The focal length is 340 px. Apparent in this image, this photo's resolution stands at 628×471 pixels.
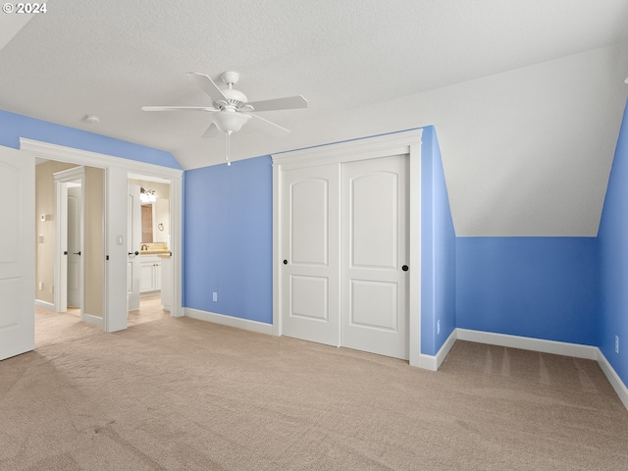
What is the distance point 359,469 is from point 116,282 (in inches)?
159

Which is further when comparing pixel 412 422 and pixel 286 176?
pixel 286 176

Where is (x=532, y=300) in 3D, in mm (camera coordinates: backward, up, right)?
(-3873, -734, 2457)

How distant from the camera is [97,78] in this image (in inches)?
110

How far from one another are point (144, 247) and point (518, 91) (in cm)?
720

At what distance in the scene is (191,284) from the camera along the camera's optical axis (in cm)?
529

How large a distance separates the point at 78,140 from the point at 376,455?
451 cm

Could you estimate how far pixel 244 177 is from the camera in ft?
15.3

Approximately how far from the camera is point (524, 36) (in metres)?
2.21

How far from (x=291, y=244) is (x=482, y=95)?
98.8 inches

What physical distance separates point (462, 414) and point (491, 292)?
2.08 meters

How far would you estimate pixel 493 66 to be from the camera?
2580mm

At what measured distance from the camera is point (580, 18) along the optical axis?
2021 millimetres

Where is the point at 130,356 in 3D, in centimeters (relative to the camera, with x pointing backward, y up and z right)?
(-354, -125, -188)

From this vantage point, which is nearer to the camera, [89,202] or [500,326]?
[500,326]

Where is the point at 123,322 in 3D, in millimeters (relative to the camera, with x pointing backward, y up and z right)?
(-4629, -1168, -2567)

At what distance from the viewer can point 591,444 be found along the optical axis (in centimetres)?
206

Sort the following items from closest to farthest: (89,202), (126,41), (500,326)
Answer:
(126,41), (500,326), (89,202)

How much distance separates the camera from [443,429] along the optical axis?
7.27ft

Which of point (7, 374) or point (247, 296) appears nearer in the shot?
point (7, 374)

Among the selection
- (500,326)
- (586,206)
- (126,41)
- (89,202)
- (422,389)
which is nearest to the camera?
(126,41)

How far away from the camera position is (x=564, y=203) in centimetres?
340

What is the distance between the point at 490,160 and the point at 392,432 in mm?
2527
